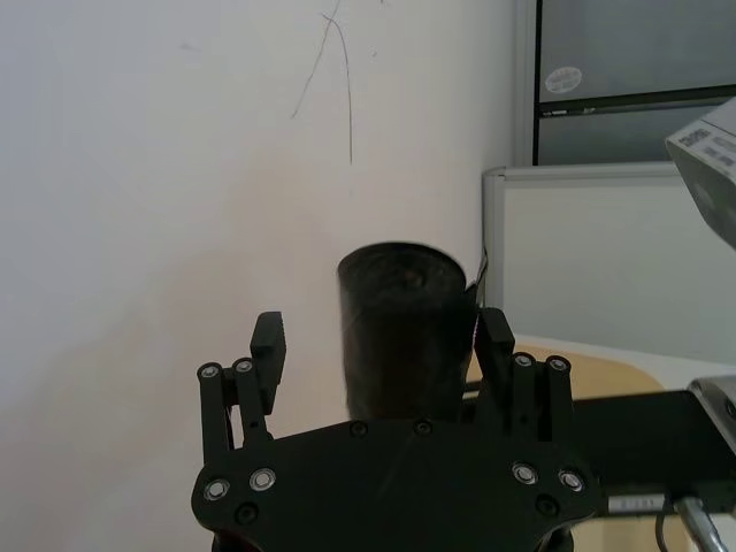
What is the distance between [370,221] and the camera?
447 mm

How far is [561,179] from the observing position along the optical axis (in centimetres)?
82.3

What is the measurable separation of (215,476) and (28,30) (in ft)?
0.581

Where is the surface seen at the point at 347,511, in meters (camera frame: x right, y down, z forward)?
(-0.004, 0.054, 0.105)

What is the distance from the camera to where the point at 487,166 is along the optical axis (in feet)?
2.929

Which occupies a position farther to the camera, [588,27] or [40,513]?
[588,27]

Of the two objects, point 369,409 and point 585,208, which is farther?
point 585,208

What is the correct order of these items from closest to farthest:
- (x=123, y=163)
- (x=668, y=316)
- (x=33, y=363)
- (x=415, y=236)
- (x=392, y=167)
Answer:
(x=33, y=363), (x=123, y=163), (x=392, y=167), (x=415, y=236), (x=668, y=316)

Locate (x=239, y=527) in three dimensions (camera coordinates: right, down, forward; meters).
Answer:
(-0.029, 0.057, 0.103)

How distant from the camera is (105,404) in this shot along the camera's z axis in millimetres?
210

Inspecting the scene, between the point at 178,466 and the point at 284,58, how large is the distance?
0.264 m

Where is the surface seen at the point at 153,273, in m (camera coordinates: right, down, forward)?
(-0.109, -0.002, 0.229)

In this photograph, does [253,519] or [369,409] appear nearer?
[253,519]

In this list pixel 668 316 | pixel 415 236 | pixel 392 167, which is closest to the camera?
pixel 392 167

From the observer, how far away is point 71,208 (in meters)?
0.190

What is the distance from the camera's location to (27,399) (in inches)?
7.06

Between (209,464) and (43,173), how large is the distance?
0.140 m

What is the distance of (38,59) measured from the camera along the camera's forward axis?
17.3cm

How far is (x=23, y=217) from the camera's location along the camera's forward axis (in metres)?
0.174

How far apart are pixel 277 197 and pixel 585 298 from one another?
2.424ft

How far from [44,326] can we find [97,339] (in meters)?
0.025

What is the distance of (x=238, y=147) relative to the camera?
275 millimetres

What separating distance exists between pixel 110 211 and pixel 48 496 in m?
0.125
